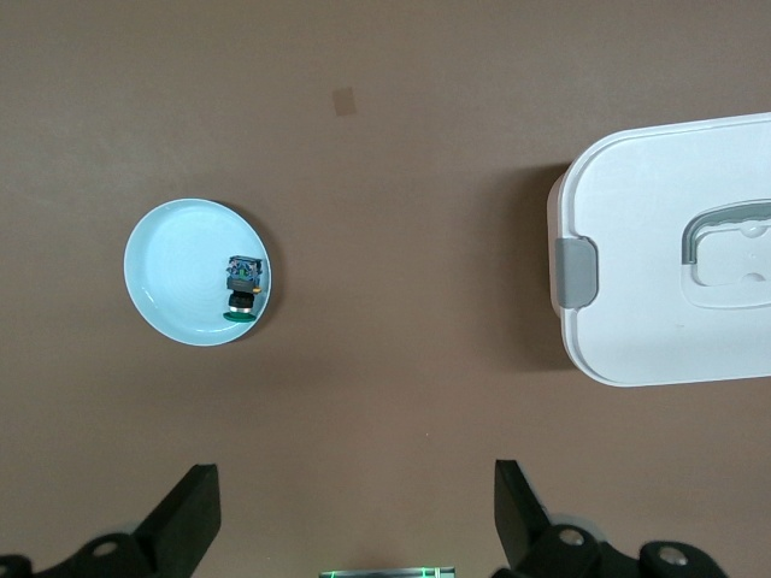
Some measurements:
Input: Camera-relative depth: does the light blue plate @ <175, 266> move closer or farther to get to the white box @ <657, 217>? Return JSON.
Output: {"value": "closer"}
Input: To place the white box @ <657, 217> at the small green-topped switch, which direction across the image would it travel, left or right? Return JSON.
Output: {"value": "left"}
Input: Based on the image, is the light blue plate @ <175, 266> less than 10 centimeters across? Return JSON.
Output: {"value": false}
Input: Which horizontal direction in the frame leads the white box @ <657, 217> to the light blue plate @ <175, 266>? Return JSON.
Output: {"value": "left"}
